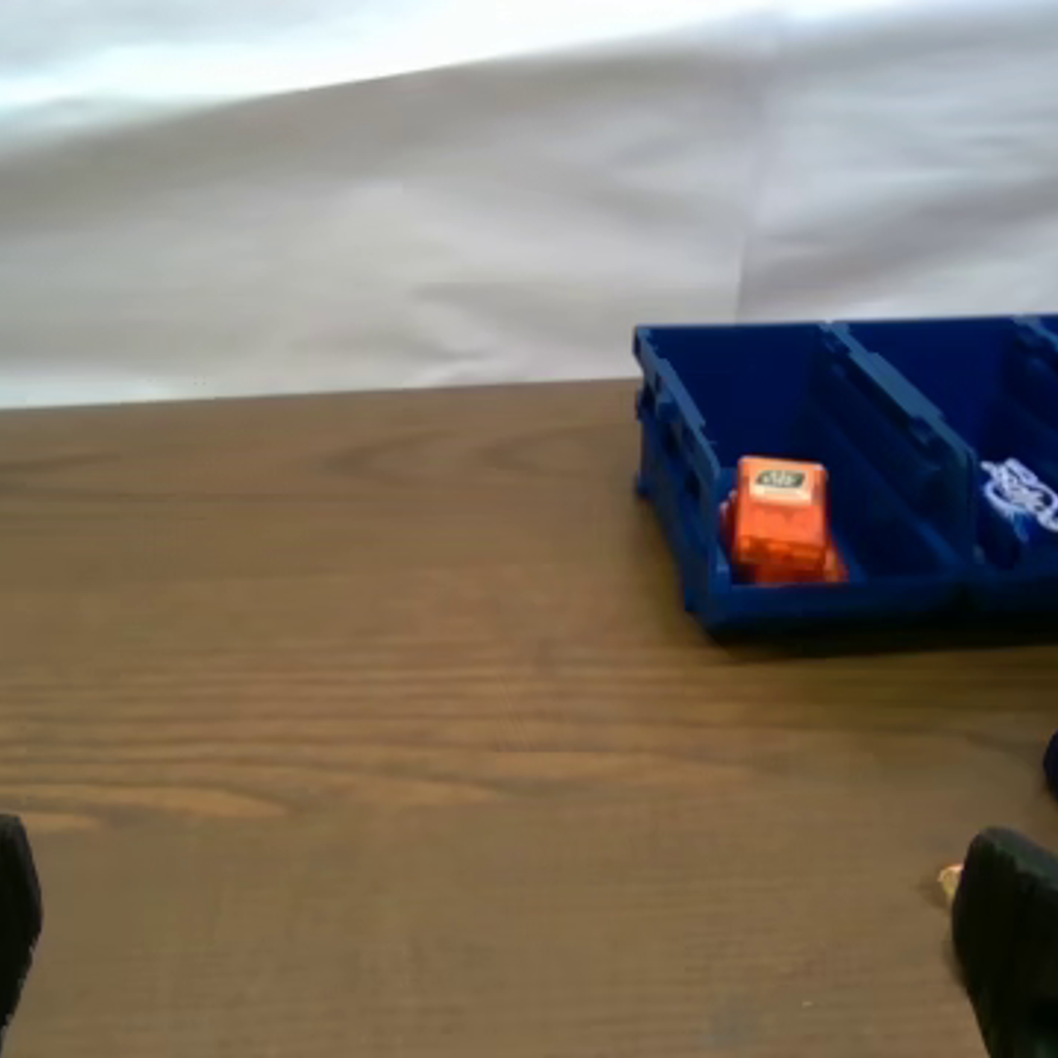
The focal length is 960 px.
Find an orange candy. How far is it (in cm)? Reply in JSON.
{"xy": [783, 515], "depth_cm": 38.8}
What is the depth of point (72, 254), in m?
0.560
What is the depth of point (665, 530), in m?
0.465
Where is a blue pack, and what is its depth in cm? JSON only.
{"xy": [1027, 492], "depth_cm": 42.8}
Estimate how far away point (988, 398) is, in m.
0.493
